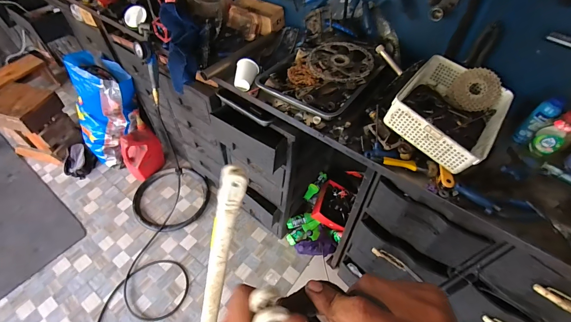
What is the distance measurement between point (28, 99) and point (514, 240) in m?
2.096

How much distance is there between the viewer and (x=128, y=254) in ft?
4.681

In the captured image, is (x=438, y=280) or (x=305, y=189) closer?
(x=438, y=280)

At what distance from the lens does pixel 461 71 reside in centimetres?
85.0

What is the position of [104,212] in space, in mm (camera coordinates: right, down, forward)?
(-976, 277, 1563)

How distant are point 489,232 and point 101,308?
1.506m

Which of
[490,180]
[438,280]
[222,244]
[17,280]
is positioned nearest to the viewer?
[222,244]

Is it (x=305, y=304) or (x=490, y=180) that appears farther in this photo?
(x=490, y=180)

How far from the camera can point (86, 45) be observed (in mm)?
1561

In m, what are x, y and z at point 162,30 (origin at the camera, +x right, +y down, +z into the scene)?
(-0.450, -0.479, 1.064)

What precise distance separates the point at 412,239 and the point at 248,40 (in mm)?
898

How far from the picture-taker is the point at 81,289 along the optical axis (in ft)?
4.341

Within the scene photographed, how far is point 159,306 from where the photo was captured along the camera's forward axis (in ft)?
4.254

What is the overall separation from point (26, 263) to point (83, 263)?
0.792 feet

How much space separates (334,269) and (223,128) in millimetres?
853

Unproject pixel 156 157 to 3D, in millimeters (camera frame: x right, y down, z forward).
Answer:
(-746, -18, 1676)

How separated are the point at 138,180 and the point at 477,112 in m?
1.674

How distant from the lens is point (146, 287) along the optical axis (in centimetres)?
133.9

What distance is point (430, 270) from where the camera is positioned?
86.6 cm

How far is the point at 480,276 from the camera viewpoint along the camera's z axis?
0.819m

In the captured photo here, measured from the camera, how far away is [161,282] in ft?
4.455

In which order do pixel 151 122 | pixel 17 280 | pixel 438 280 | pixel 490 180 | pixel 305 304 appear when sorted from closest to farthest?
1. pixel 305 304
2. pixel 490 180
3. pixel 438 280
4. pixel 17 280
5. pixel 151 122

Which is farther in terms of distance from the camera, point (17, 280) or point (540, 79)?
point (17, 280)
